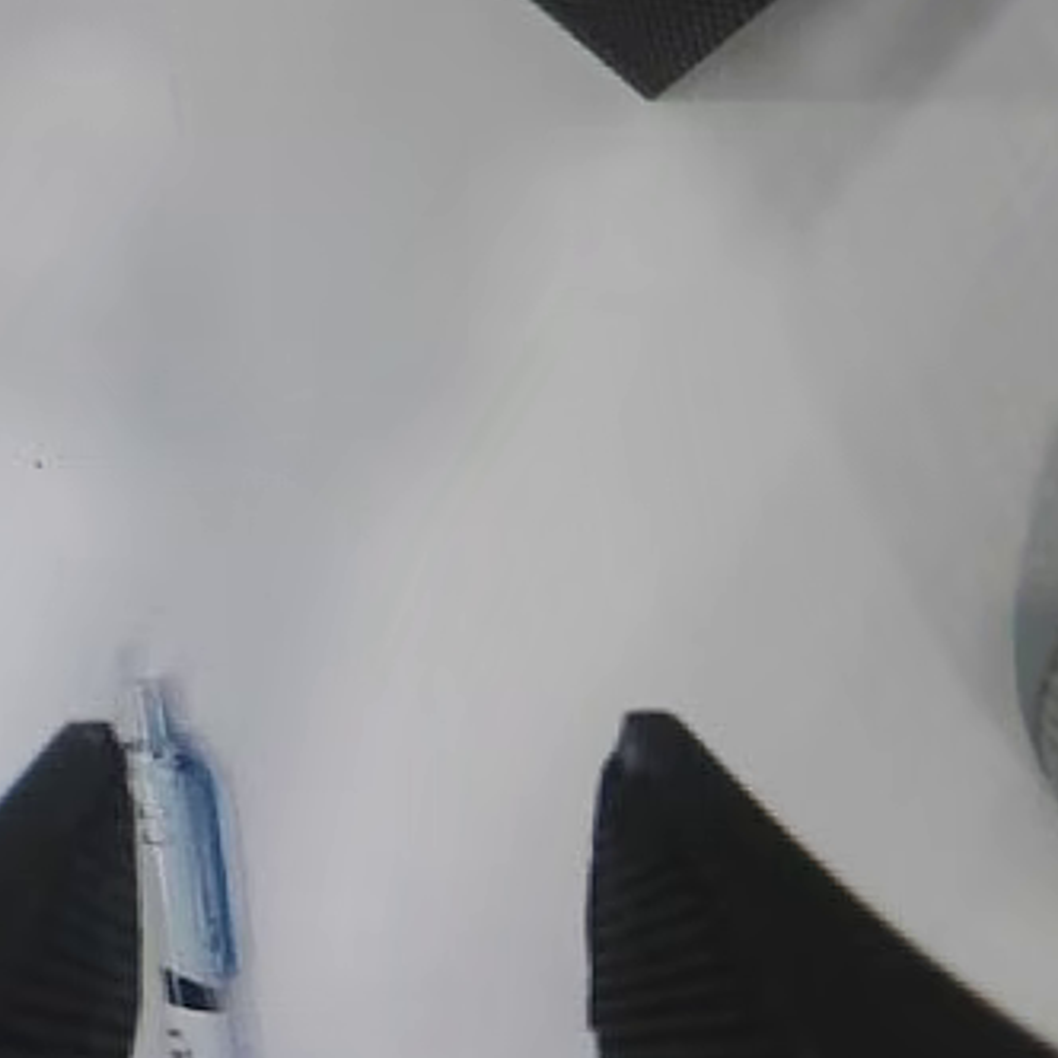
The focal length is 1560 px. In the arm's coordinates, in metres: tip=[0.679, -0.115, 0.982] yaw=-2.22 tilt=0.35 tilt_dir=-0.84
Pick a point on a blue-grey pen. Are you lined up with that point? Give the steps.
Blue-grey pen: pixel (189, 957)
Going straight down, the gripper lands at: (279, 480)
Error right in the image ≈ -0.019 m
Error up in the image ≈ -0.092 m
Image right, in the arm's axes = (cos(yaw), sin(yaw)) = (cos(-2.22), sin(-2.22)) = (-0.605, -0.797)
Image up, in the arm's axes = (-sin(yaw), cos(yaw)) = (0.797, -0.605)
Move = error right × image right + error up × image up = -0.019 × (-0.605, -0.797) + (-0.092) × (0.797, -0.605) = (-0.062, 0.071) m
Goal = tip + move = (0.679, -0.115) + (-0.062, 0.071) = (0.617, -0.044) m
Distance to move = √((-0.062)² + 0.071²) = 0.094 m
Lined up (within 0.02 m)? 0.094 ≥ 0.02, so no
